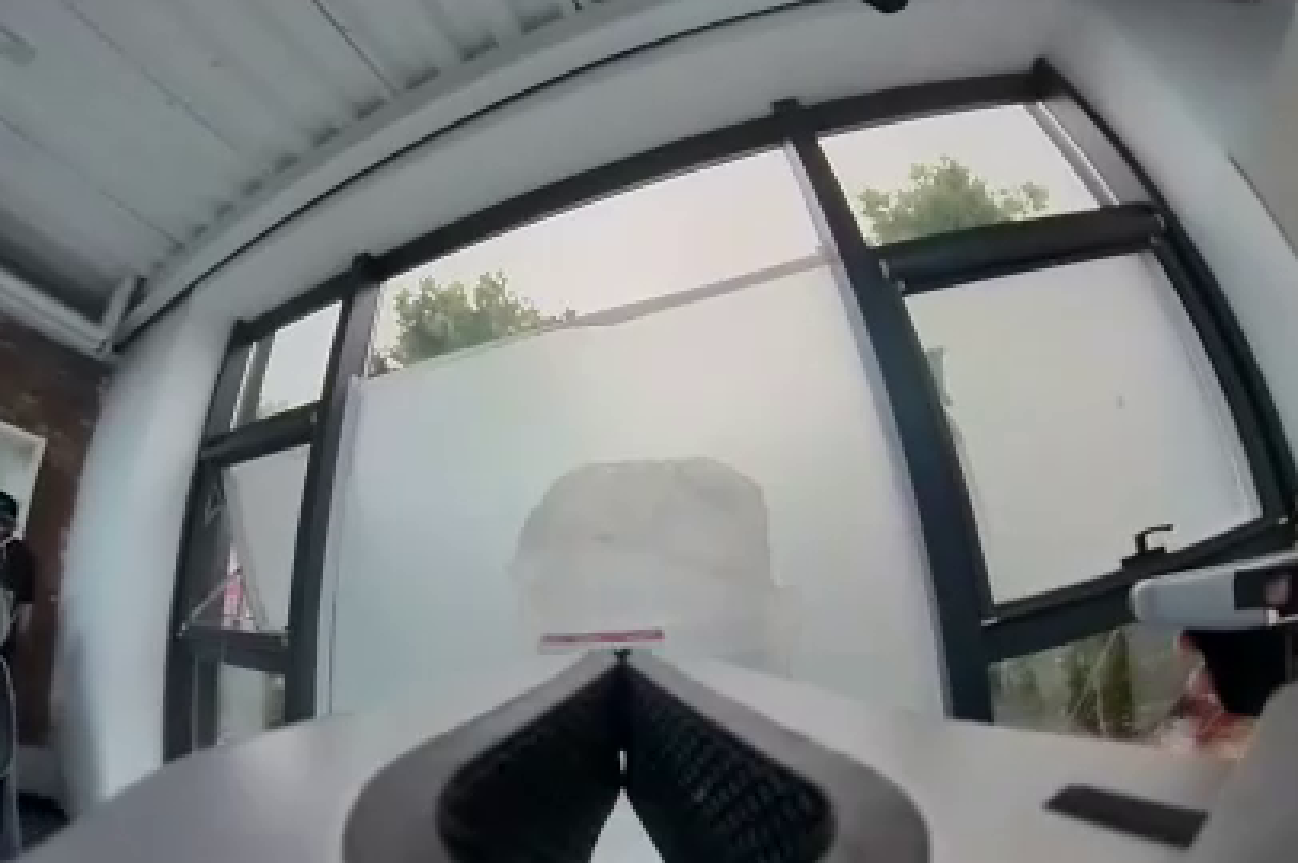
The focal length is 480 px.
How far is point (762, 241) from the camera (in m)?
1.242
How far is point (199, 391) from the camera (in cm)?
180.9
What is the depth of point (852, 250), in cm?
104.7
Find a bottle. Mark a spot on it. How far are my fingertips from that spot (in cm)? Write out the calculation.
Where the fingertips would meet: at (644, 643), depth ≈ 11.0 cm
Bottle: at (634, 551), depth ≈ 41.1 cm
Forward = object depth - fingertip depth = 41.1 - 11.0 = 30.1 cm
Right of the fingertips ≈ 1.2 cm
Down from the fingertips ≈ 6.0 cm
Distance = sqrt(forward^2 + right^2 + down^2) = sqrt(30.1^2 + 1.2^2 + 6.0^2) = 30.7 cm
